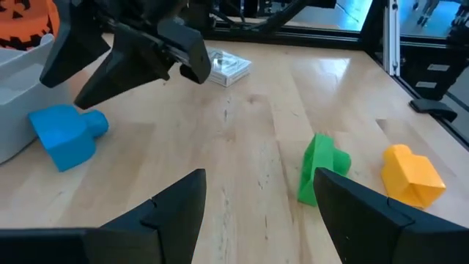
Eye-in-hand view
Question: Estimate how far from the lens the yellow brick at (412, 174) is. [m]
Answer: 0.205 m

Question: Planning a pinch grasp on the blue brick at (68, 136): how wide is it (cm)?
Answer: 6.1 cm

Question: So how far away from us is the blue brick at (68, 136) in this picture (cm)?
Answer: 21.1 cm

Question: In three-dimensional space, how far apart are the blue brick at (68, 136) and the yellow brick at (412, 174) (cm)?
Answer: 30.6 cm

